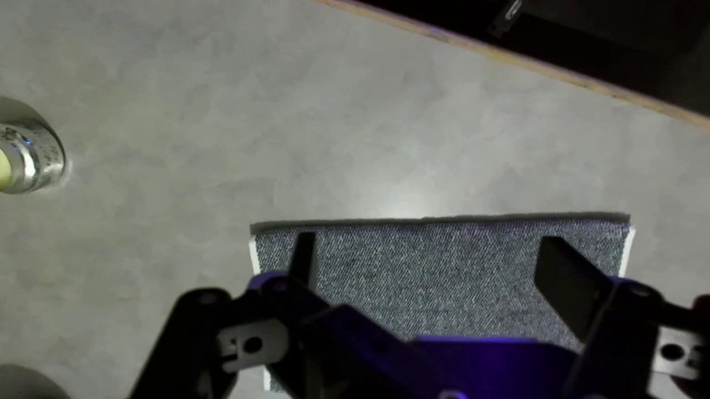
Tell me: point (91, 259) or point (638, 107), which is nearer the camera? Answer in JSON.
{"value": "point (638, 107)"}

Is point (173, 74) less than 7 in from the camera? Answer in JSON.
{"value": false}

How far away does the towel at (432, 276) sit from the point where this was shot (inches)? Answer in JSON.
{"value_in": 18.9}

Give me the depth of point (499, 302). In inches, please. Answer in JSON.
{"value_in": 19.0}

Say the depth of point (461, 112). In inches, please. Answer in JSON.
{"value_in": 16.8}

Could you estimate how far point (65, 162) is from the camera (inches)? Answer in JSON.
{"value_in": 18.5}

